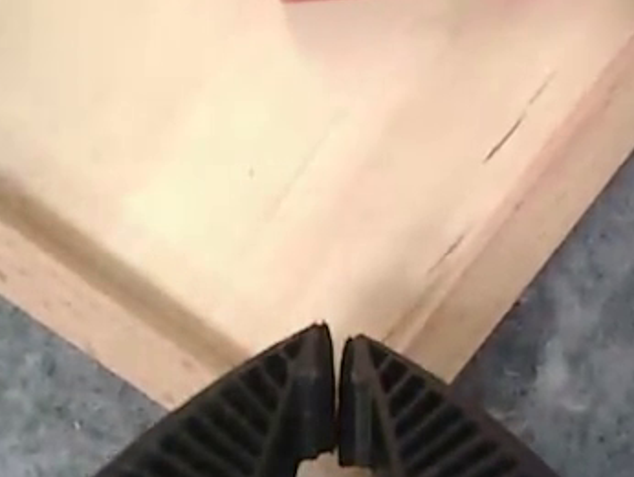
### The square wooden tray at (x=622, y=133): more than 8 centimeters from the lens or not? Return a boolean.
True

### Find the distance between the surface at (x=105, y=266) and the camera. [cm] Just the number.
13.9

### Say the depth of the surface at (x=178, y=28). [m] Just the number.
0.135

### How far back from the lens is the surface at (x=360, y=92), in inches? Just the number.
5.4

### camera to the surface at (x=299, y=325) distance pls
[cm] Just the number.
14.2

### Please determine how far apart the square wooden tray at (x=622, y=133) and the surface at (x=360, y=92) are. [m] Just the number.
0.043

